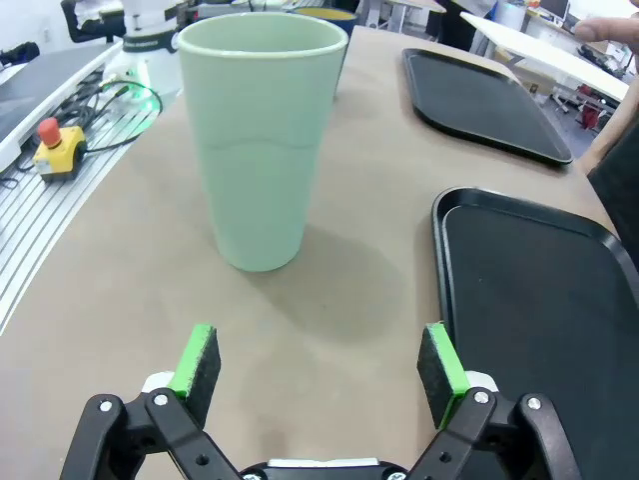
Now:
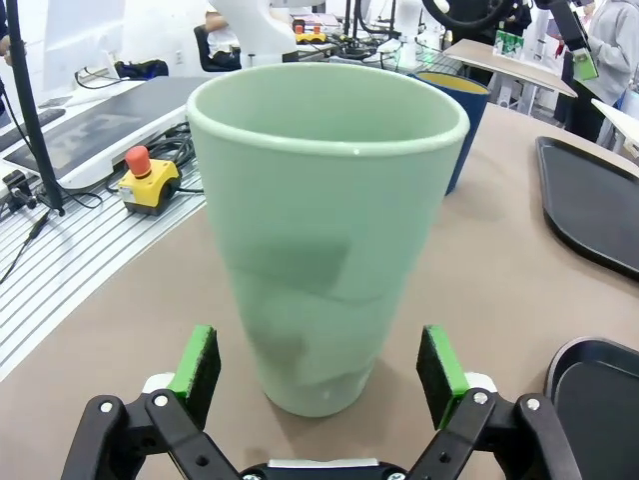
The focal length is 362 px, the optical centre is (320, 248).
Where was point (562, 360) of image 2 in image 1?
[441, 206]
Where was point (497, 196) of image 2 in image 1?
[371, 99]
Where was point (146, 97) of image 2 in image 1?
[31, 78]
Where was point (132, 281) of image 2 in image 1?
[90, 217]
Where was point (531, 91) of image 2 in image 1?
[401, 11]
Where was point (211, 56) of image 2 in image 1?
[79, 27]
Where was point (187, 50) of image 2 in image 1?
[54, 26]
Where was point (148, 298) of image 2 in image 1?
[109, 224]
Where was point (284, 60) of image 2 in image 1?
[166, 15]
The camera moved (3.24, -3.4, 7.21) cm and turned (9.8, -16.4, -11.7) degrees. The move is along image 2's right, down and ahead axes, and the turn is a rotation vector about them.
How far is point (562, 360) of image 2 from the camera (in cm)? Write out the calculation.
In image 1: (441, 206)
Lens distortion: too large to triangulate
Depth: about 20.2 cm
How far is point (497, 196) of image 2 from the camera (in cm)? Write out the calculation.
In image 1: (371, 99)
Lens distortion: too large to triangulate
Depth: about 37.9 cm
